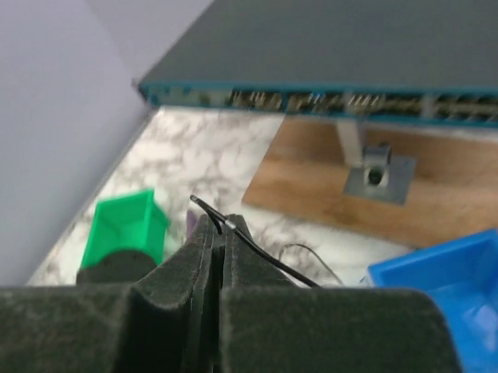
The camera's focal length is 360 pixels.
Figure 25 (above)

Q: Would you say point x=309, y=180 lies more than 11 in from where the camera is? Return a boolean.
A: True
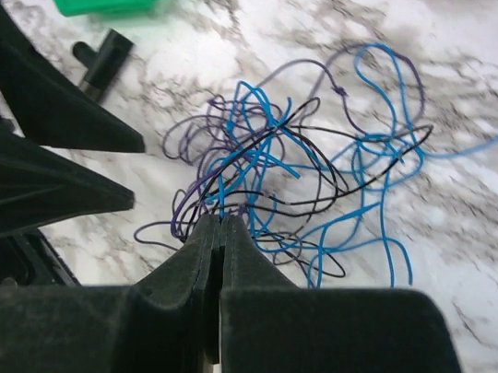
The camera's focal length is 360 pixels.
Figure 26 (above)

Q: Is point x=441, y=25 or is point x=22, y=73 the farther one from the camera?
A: Point x=441, y=25.
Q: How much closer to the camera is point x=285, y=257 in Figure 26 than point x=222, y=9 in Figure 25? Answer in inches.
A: 10.1 in.
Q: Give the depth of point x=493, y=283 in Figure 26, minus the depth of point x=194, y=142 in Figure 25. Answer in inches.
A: -23.9 in.
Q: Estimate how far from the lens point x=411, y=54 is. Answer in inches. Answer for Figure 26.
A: 9.8 in.
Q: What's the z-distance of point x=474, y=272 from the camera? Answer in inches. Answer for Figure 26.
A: 8.6 in.
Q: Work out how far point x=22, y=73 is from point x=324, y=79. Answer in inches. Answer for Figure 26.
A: 7.8 in.
